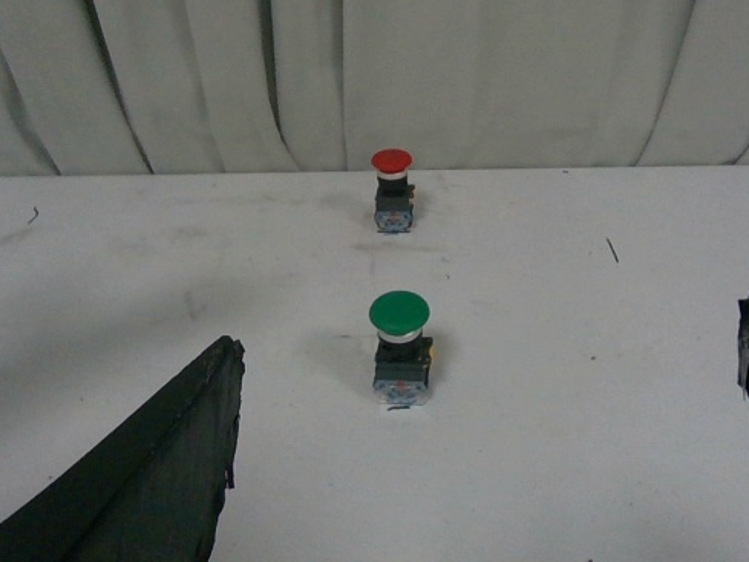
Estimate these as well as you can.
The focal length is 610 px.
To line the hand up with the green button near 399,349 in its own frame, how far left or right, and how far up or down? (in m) 0.020 meters to the left and 0.204 meters down
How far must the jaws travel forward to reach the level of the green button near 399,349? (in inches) 8.3 inches
